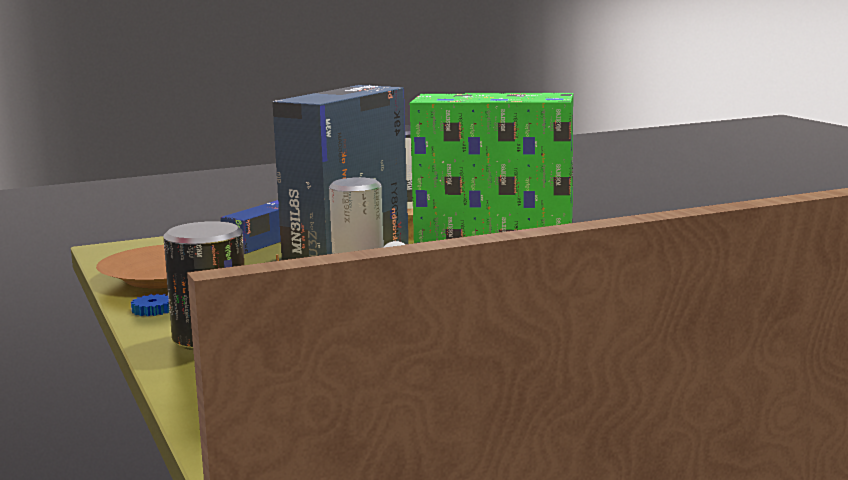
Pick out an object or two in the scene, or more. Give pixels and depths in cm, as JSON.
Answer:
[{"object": "box", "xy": [336, 151], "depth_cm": 129.7}]

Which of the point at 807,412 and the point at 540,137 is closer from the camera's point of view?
the point at 807,412

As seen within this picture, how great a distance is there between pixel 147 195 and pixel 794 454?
477.5 centimetres

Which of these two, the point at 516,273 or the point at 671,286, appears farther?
the point at 671,286

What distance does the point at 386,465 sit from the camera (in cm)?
73.1

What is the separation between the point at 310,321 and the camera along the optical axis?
69.0 cm

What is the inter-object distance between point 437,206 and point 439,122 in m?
0.086

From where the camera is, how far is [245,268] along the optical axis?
2.234 ft

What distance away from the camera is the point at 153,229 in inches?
185.27

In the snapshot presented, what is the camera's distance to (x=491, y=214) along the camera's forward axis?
1.174 meters

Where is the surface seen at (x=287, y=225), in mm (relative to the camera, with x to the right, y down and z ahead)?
(-155, -16, 1327)

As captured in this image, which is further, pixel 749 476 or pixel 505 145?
pixel 505 145

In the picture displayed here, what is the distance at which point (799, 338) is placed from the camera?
0.839 m

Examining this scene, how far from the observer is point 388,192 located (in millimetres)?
1390

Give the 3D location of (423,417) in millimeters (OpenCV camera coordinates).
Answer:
(0, 112, 734)

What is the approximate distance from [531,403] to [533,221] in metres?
0.427

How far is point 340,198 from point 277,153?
0.563 ft

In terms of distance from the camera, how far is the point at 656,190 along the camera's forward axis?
16.983 feet
